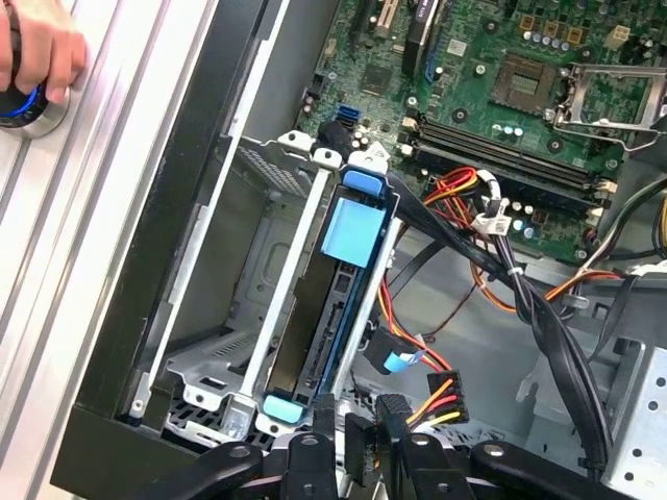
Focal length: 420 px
(1) Which is the closer of the two, the round button at <18, 110> or the point at <630, 148>?
Solution: The point at <630, 148>.
(2) Work out how far the point at <659, 84> is from the camera's viewpoint. Report lengths in cm. Roughly is fine. Spell it out.
Solution: Twenty-nine centimetres.
(3) How far into the scene is the point at <159, 99>, counting from the camera, in cm? Roughly is fine. Spell it out.
Solution: Thirty-six centimetres.
(4) Is it the point at <107, 346> or the point at <609, 295> that's farther from the camera?
Solution: The point at <609, 295>.
(5) The point at <240, 96> — depth, in cm? Roughly is fine. Spell it out.
Solution: Eighteen centimetres.
(6) How far does the point at <101, 395> lie from the point of view of this shot, in cm? Roughly is fine. Spell it out.
Solution: Seventeen centimetres.
